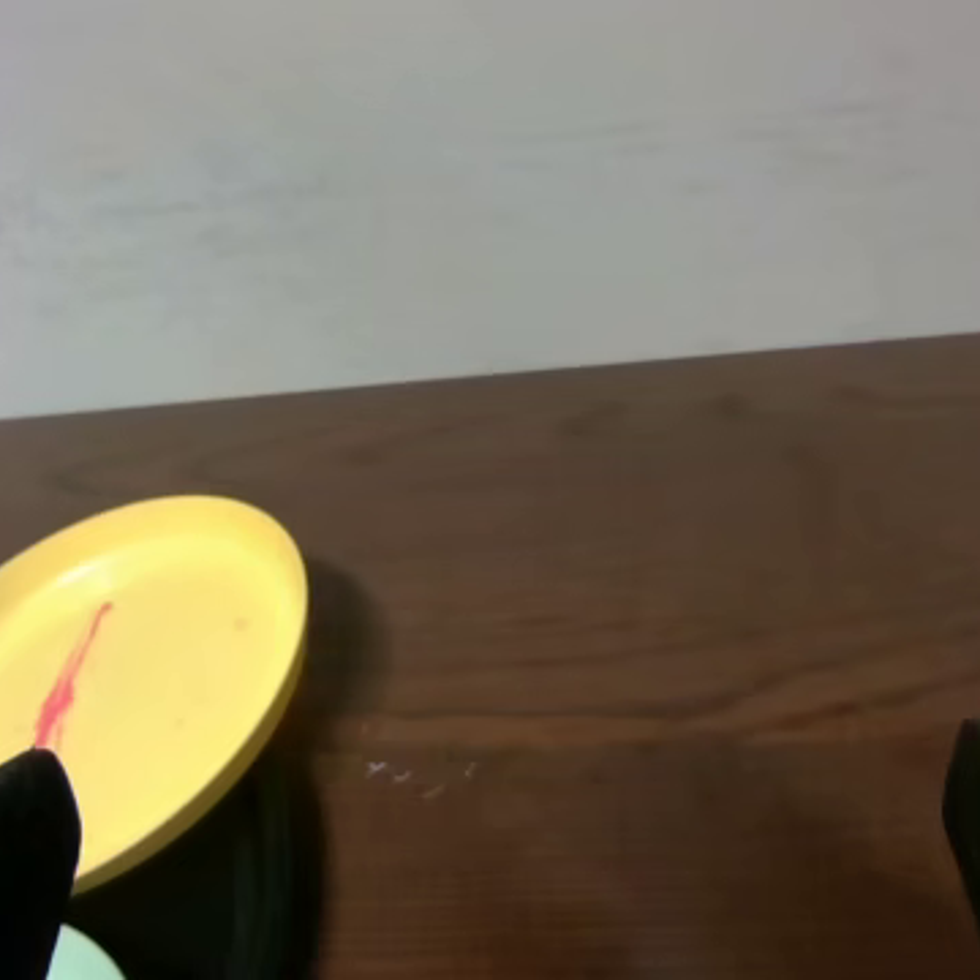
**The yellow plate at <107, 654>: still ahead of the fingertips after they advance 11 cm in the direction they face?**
yes

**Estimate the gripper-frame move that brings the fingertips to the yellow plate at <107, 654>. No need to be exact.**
left: 16 cm, down: 14 cm, forward: 23 cm

